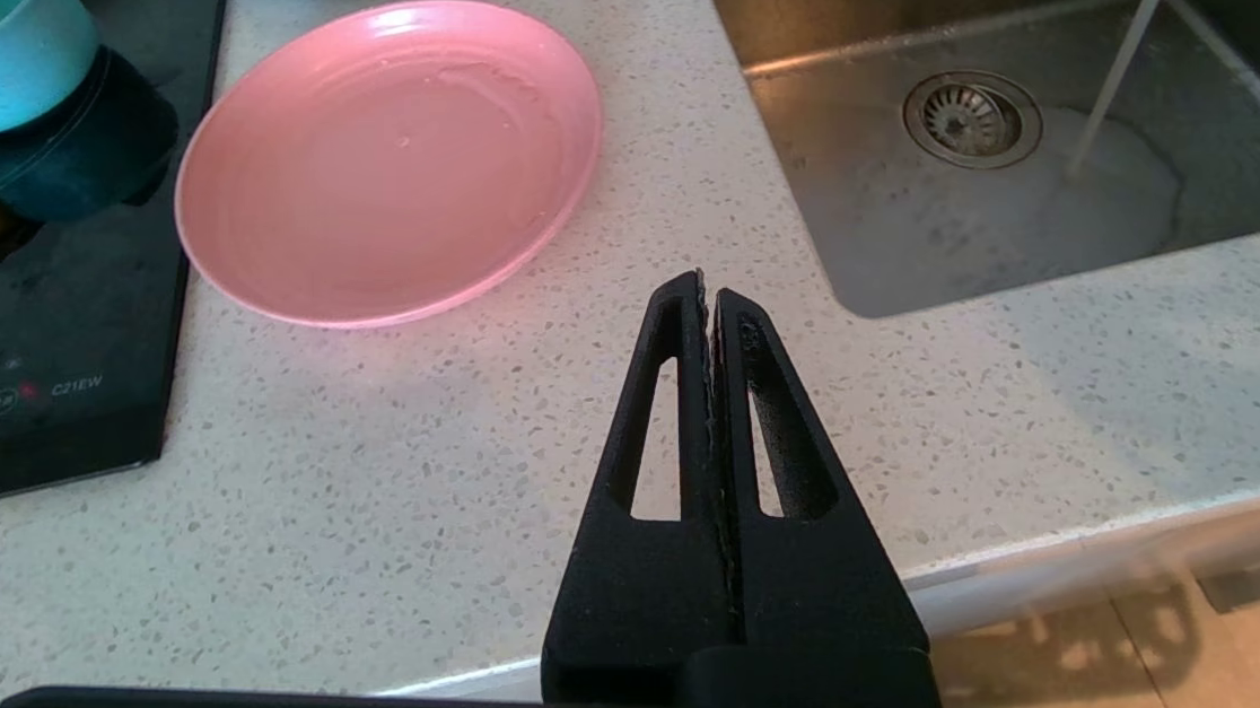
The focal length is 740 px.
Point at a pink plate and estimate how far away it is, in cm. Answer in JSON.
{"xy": [384, 177], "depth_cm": 35.9}
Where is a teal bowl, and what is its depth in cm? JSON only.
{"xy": [2, 38], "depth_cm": 35.5}
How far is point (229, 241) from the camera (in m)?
0.328
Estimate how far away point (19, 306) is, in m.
0.345
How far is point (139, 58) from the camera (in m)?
0.425
